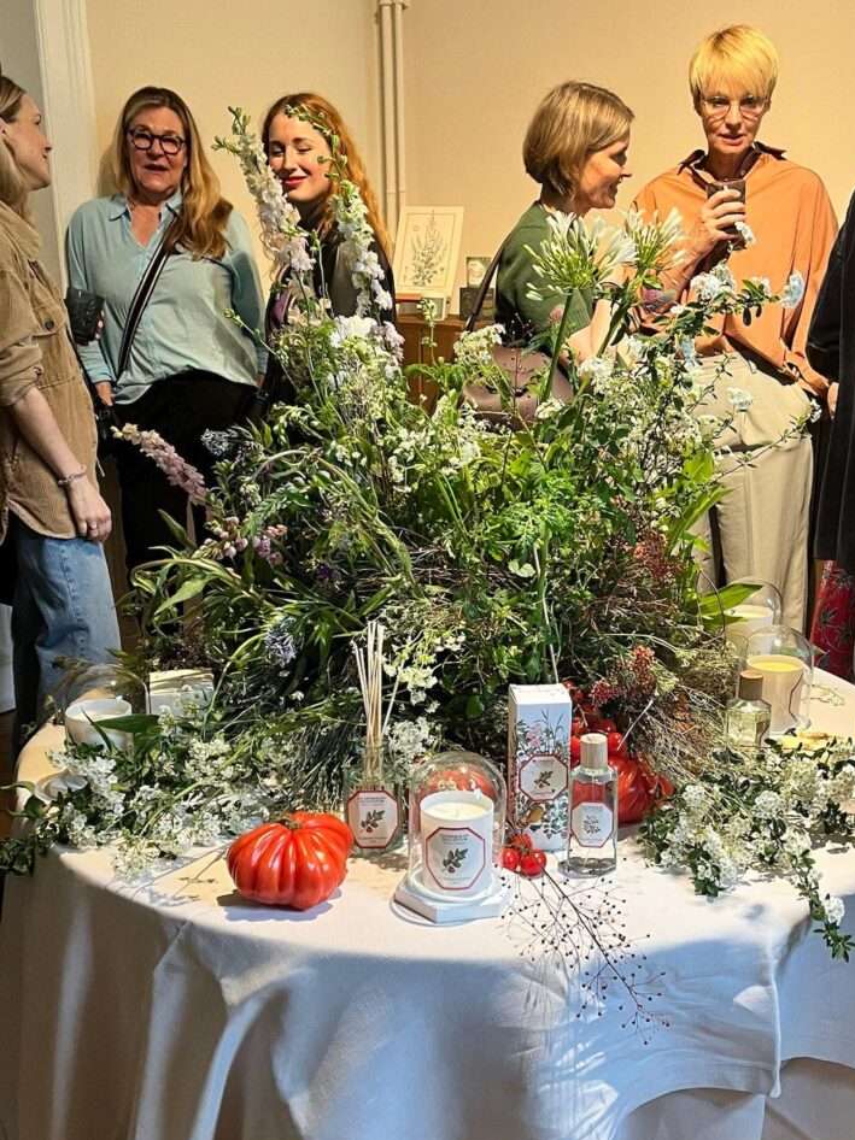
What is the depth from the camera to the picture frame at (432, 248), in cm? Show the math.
Edge pixels: (427, 206), (427, 298)
Real span parallel to the image plane ≈ 31.5 cm
Span in the image = 298 - 206 = 92 px
Focal length ≈ 1260 px
Depth = focal length * real span / span in the image = 1260 * 31.5 / 92 = 431.4 cm
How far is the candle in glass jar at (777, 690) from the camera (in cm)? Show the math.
Edge pixels: (776, 654), (776, 736)
Real span parallel to the image plane ≈ 10.9 cm
Span in the image = 736 - 654 = 82 px
Depth = focal length * real span / span in the image = 1260 * 10.9 / 82 = 167.5 cm
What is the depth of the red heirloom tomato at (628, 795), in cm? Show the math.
Edge pixels: (627, 755), (637, 824)
Real span parallel to the image plane ≈ 8.0 cm
Span in the image = sqrt((637 - 627)^2 + (824 - 755)^2) = 70 px
Depth = focal length * real span / span in the image = 1260 * 8.0 / 70 = 144.0 cm
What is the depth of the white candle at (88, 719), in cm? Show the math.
Edge pixels: (64, 714), (131, 714)
Real span parallel to the image plane ≈ 8.5 cm
Span in the image = 131 - 64 = 67 px
Depth = focal length * real span / span in the image = 1260 * 8.5 / 67 = 159.9 cm
